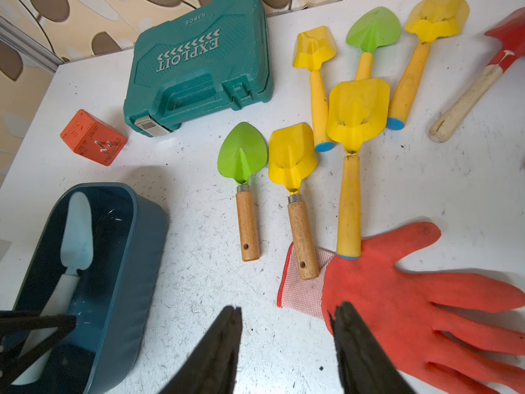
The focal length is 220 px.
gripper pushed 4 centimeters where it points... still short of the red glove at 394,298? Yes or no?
Yes.
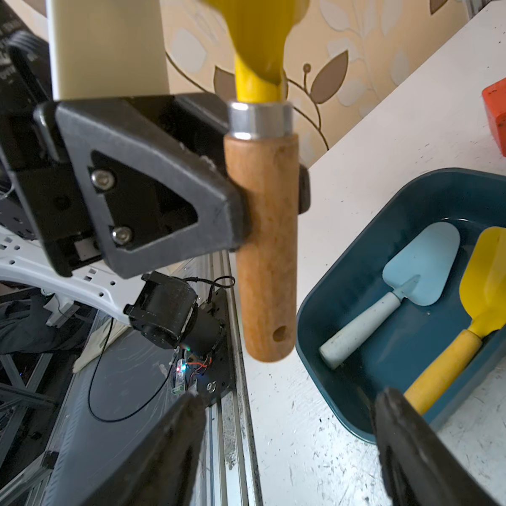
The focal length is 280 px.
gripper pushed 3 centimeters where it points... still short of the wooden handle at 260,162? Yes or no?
No.
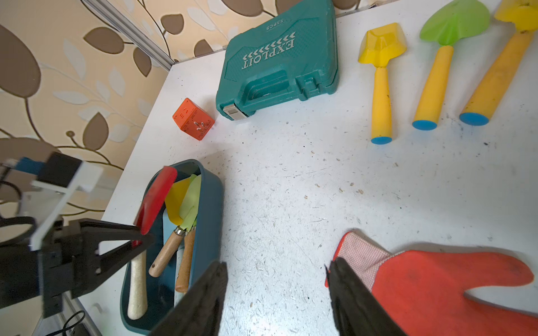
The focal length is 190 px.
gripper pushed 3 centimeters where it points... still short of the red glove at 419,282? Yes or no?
Yes.
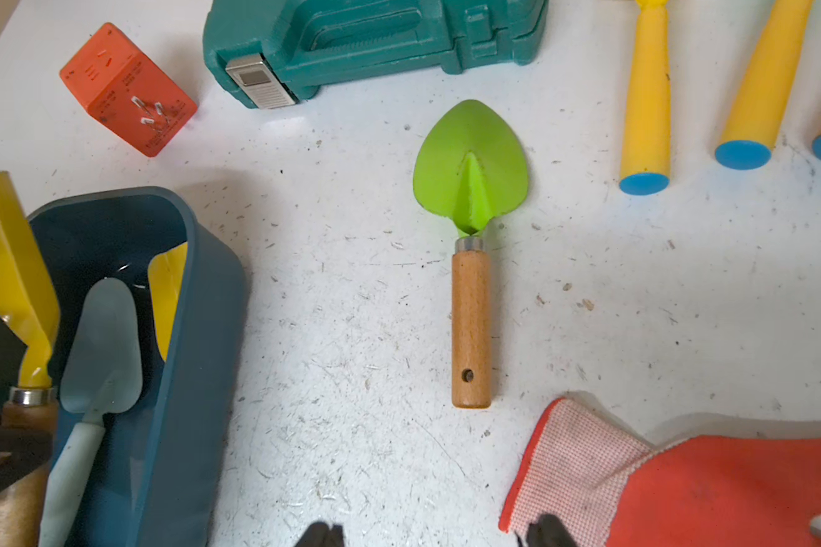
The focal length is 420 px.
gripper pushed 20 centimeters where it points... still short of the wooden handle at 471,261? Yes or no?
No.
